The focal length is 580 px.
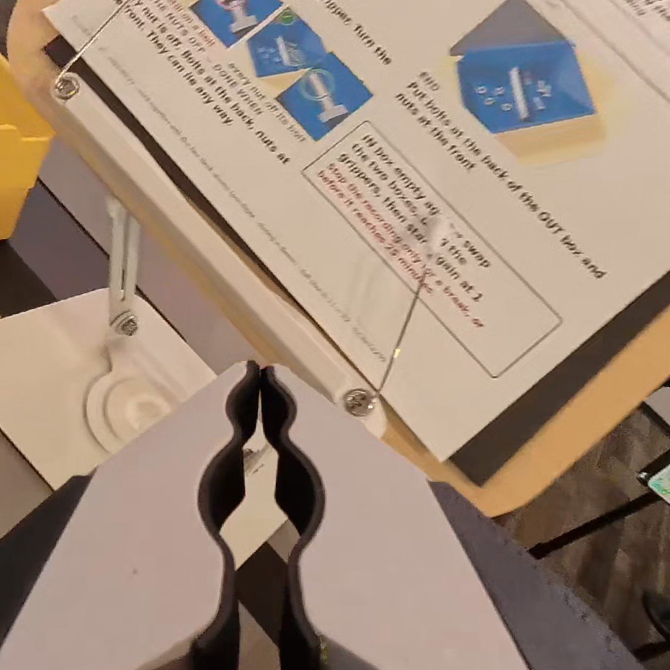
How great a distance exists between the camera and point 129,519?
8.0 centimetres

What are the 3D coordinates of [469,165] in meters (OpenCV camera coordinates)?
(0.057, -0.072, 0.285)

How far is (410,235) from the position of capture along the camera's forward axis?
27.4cm

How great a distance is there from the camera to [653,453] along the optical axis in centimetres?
395.0

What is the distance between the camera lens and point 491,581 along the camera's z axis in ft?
0.253

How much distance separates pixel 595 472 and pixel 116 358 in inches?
134.61

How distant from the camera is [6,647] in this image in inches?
2.32

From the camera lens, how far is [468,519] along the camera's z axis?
8.7cm

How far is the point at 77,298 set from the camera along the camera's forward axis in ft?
1.388

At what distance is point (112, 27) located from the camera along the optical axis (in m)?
0.293

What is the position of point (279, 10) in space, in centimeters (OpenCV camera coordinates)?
(-2.9, -15.0, 30.3)

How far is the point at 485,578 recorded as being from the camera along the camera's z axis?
77mm

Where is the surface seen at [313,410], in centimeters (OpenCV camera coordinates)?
(-0.5, 1.5, 11.3)

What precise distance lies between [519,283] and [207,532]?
0.219 meters
